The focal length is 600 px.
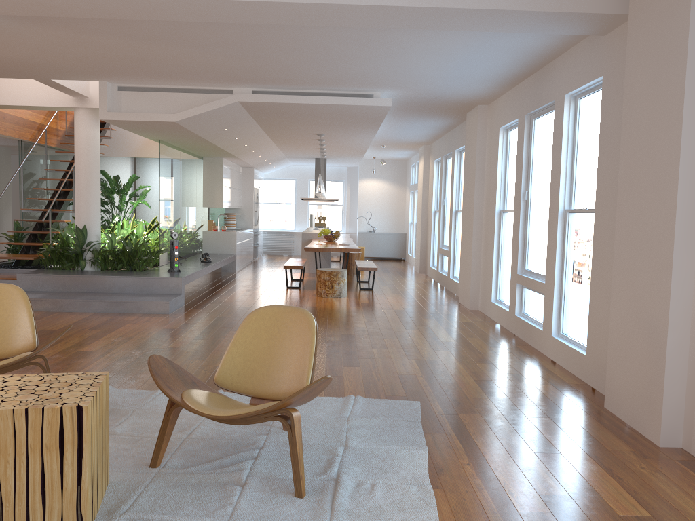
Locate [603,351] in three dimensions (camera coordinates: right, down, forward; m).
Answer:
(1.86, 0.66, 4.37)

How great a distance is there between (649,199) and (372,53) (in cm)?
288

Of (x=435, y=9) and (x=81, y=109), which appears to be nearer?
(x=435, y=9)

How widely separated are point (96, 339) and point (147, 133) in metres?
3.57

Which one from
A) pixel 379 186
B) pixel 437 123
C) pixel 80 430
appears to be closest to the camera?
pixel 80 430

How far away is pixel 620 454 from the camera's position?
3.25 metres

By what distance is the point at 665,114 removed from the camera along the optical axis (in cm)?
340

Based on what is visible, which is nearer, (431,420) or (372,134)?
(431,420)

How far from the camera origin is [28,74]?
265 inches

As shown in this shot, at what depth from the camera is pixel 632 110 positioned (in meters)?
3.78

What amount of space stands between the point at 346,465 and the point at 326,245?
699 cm

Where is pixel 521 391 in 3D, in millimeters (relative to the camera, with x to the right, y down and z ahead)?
(1269, 952, 4386)

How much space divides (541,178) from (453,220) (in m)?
4.06

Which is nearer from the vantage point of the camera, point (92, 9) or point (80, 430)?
point (80, 430)

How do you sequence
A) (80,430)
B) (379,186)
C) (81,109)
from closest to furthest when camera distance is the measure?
(80,430), (81,109), (379,186)

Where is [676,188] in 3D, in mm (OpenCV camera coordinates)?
(1788, -389, 3273)

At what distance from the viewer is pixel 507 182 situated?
7293 mm

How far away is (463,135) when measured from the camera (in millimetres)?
9296

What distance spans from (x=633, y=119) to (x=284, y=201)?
13903 millimetres

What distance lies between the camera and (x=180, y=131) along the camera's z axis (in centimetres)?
792

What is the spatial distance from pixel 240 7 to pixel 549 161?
10.7 ft

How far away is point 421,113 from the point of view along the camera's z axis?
866 cm

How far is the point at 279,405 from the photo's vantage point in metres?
2.60
